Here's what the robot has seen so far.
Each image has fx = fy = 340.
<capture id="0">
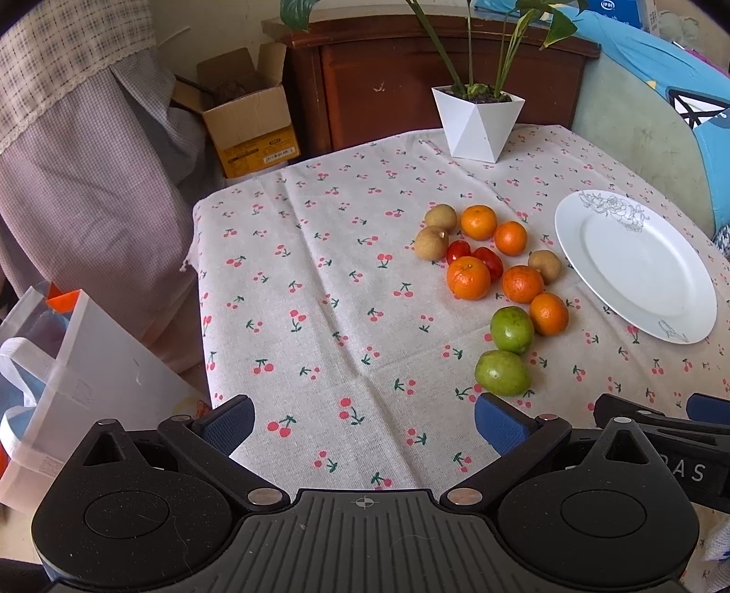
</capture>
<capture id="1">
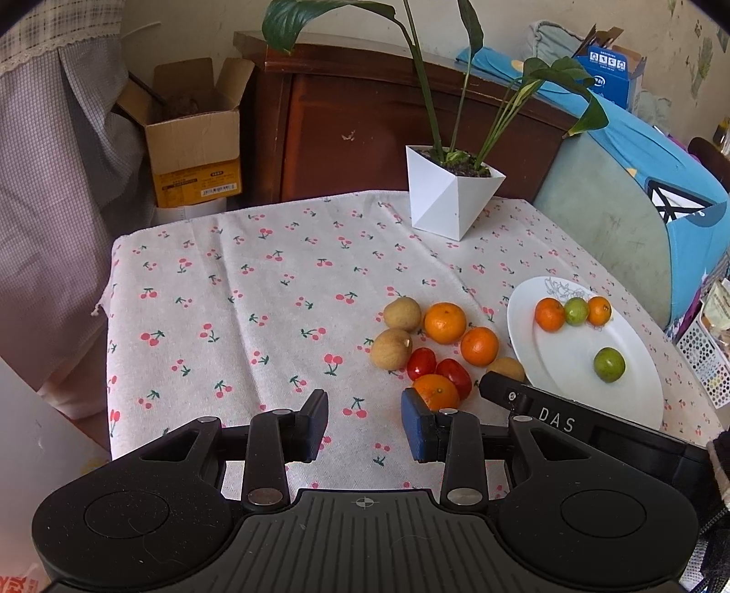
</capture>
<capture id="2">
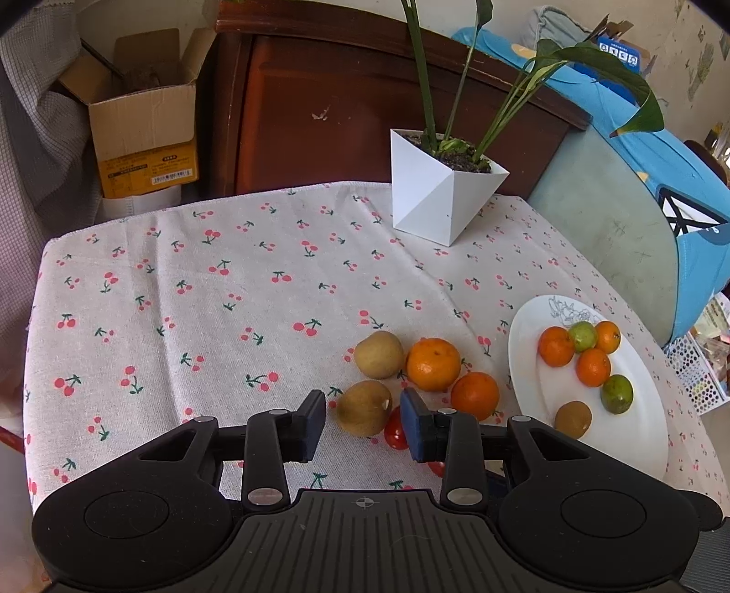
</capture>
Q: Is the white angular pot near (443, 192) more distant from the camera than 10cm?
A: Yes
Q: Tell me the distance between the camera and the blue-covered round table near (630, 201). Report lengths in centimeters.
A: About 35.4cm
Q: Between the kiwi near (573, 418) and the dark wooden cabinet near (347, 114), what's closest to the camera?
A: The kiwi
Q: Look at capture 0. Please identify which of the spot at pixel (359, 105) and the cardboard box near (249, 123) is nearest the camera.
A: The spot at pixel (359, 105)
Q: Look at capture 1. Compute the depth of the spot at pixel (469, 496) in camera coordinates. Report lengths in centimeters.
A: About 6.0cm
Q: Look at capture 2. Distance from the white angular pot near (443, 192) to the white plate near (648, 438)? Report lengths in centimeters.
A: About 29.2cm
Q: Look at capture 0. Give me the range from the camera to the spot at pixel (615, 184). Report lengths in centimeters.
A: About 34.4cm
